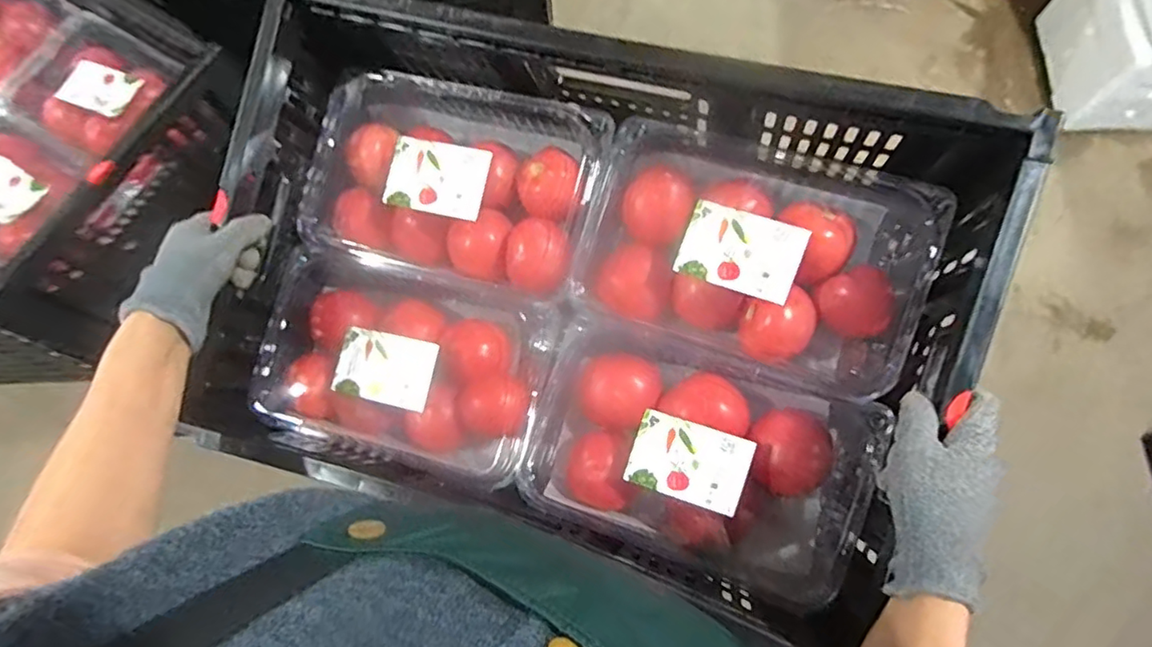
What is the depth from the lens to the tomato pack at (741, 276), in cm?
51.3
